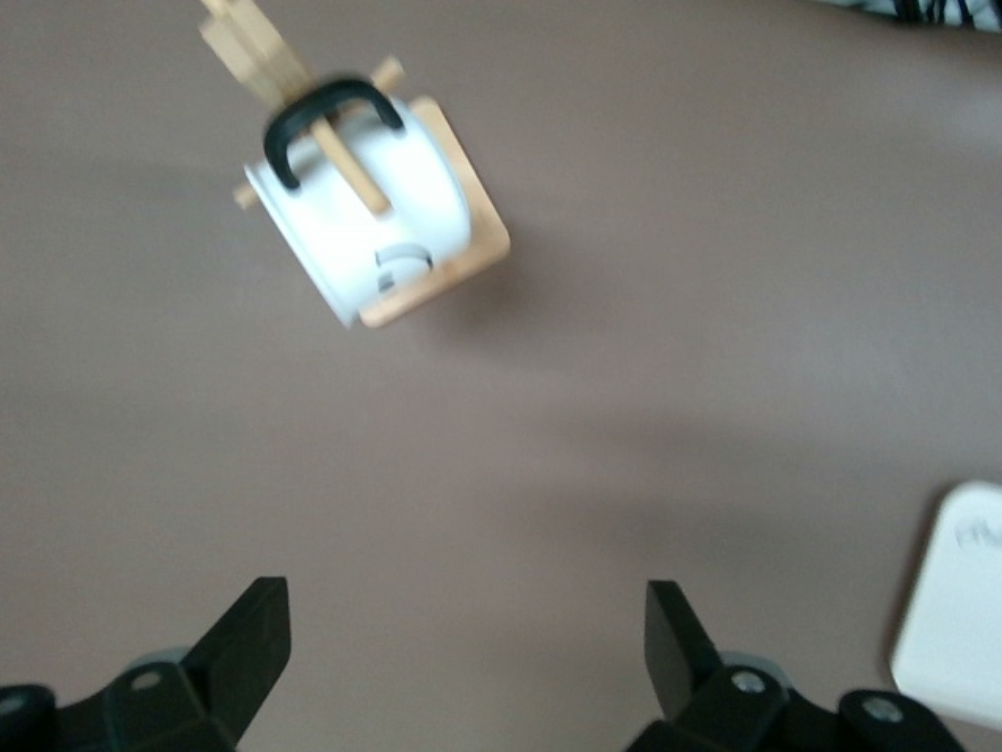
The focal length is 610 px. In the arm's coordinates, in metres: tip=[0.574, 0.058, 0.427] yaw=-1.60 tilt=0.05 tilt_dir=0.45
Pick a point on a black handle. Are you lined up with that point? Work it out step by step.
Black handle: at (315, 105)
Spot straight below the gripper: (507, 428)
Gap right in the image ≈ -0.070 m
Gap up in the image ≈ 0.178 m
Image right, in the arm's axes = (cos(yaw), sin(yaw)) = (cos(-1.60), sin(-1.60)) = (-0.029, -1.000)
Image up, in the arm's axes = (-sin(yaw), cos(yaw)) = (1.000, -0.029)
Move = gap right · image right + gap up · image up = -0.070 · (-0.029, -1.000) + 0.178 · (1.000, -0.029) = (0.180, 0.065) m
New position = tip + move = (0.574, 0.058) + (0.180, 0.065) = (0.754, 0.123) m
Distance to move = √(0.180² + 0.065²) = 0.191 m
Lined up (within 0.02 m)? 0.191 ≥ 0.02, so no
